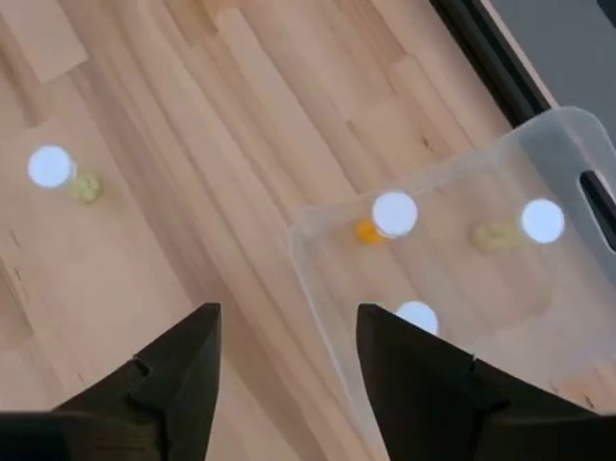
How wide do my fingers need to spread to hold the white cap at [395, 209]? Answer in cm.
2.7 centimetres
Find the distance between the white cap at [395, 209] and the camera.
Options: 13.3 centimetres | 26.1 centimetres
26.1 centimetres
